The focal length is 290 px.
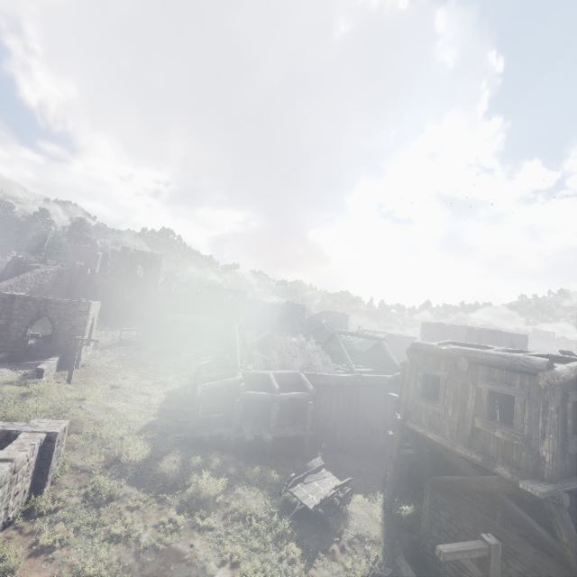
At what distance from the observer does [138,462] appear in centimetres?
1345

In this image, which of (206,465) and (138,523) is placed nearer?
(138,523)

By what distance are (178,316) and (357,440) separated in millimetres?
29306

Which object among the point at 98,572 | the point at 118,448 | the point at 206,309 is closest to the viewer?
the point at 98,572

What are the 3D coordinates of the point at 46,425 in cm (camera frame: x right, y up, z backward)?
(-962, -543, -1147)

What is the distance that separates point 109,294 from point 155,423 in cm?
3275

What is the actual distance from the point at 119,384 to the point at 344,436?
1795cm

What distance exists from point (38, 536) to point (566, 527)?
50.1 ft

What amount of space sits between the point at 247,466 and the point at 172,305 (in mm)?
36885

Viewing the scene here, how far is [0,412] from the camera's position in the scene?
47.3ft

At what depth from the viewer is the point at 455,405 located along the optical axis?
961 centimetres

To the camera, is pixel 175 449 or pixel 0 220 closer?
pixel 175 449

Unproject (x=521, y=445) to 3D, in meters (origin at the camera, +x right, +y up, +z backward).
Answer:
(6.24, -4.21, -7.72)

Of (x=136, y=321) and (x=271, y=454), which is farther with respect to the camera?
(x=136, y=321)

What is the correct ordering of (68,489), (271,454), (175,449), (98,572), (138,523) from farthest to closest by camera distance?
(271,454), (175,449), (68,489), (138,523), (98,572)

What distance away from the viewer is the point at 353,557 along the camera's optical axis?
11234mm

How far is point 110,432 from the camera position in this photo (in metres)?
15.2

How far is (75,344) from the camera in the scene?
68.7ft

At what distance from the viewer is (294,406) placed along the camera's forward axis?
20281 millimetres

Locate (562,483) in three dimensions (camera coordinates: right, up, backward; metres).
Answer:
(6.78, -4.84, -7.15)

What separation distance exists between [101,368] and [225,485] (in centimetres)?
1884

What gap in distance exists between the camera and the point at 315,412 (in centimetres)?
2067

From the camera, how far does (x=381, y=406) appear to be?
22234 mm
